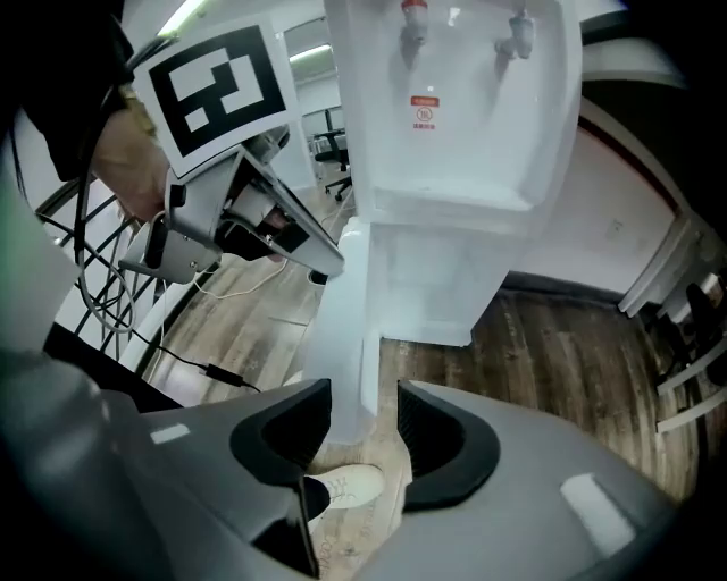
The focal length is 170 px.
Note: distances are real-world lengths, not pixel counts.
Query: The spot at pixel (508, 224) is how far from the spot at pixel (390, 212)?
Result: 18.4 cm
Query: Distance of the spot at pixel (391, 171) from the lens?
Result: 21.5 cm
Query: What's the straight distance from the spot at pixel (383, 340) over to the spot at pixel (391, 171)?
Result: 47.4 cm
